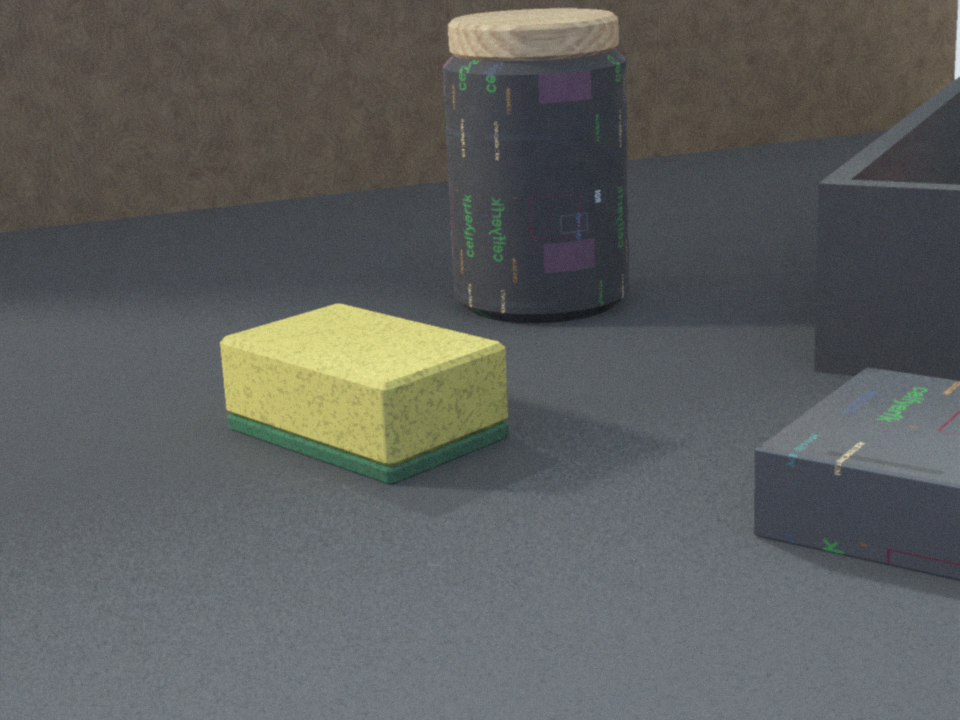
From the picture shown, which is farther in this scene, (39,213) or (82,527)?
(39,213)

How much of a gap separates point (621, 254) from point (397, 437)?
21.8cm

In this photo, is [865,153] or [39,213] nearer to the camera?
[865,153]

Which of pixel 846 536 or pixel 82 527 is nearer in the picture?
pixel 846 536

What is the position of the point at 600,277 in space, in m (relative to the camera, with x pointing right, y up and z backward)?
(0.053, 0.036, -0.691)

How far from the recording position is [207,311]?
73.7 centimetres

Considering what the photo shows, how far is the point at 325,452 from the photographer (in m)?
0.540

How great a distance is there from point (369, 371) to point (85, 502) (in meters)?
0.103

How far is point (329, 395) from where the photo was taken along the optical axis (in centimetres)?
53.0

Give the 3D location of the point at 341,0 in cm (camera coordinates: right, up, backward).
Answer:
(-8.5, 22.0, -95.8)

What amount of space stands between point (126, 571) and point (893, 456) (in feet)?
0.745

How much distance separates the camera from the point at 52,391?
2.072 ft

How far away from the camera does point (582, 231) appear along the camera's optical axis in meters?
0.679

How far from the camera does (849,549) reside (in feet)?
1.482

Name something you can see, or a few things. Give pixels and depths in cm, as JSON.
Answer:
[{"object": "jar", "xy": [537, 164], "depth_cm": 66.7}]

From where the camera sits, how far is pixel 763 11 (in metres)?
1.062

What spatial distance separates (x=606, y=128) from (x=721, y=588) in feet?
0.947

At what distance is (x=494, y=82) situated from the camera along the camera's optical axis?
25.99 inches
